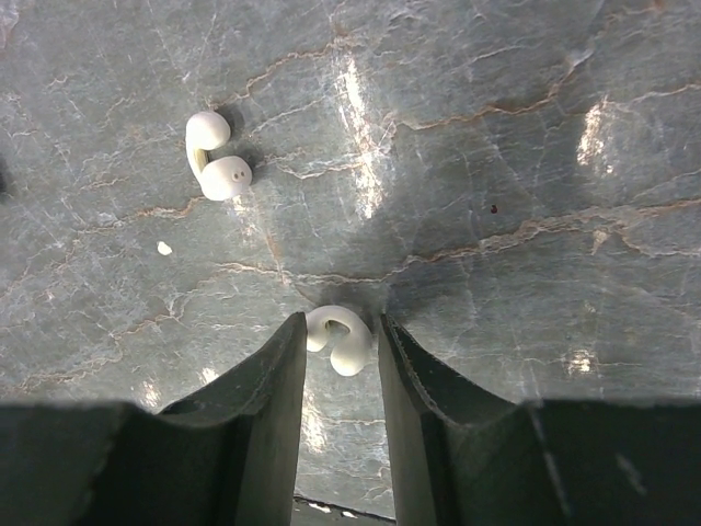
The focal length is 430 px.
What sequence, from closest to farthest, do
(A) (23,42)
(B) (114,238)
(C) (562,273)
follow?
(C) (562,273) < (A) (23,42) < (B) (114,238)

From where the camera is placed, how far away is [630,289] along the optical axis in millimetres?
118

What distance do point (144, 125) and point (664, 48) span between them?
0.501 feet

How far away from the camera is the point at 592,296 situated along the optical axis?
0.402 ft

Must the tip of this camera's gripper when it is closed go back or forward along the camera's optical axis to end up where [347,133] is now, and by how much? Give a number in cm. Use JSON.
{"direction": "back", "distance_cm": 2.3}

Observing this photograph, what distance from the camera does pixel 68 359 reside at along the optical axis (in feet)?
0.830

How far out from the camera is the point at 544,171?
0.365ft

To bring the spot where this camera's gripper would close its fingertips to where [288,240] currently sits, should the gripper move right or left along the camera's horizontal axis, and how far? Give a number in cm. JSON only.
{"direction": "left", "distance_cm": 1.9}

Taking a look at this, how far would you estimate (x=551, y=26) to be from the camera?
0.097 metres

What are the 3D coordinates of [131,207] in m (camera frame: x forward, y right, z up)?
(0.173, -0.088, 0.023)

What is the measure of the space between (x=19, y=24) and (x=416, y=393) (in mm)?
182

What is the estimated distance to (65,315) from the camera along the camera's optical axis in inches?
9.06

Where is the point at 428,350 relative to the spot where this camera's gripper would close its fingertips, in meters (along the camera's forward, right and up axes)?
(0.004, 0.031, -0.010)

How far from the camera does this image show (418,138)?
0.119m

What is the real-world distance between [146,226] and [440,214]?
12.0 cm

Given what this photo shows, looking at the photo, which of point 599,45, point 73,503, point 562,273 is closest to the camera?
point 73,503

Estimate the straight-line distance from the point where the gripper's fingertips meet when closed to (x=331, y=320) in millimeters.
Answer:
13

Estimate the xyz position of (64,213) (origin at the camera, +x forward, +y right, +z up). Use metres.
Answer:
(0.190, -0.127, 0.023)

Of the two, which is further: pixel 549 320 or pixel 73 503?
pixel 549 320

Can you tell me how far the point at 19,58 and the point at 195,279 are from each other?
103 mm

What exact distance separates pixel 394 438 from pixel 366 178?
74mm

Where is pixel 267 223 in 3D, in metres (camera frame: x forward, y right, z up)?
(0.152, -0.028, 0.014)

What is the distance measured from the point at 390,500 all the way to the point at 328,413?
5.7 centimetres

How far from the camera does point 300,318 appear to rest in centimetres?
14.0

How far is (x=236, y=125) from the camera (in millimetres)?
138

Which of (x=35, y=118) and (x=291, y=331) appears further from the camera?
(x=35, y=118)

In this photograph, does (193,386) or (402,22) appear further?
(193,386)
